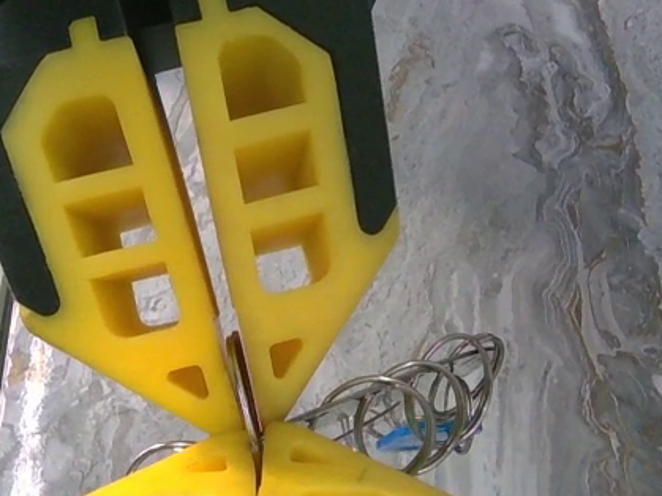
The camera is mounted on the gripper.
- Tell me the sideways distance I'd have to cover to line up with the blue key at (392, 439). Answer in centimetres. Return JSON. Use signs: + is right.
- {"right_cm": 5.7}
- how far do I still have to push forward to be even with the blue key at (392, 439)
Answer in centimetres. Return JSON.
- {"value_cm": 11.9}
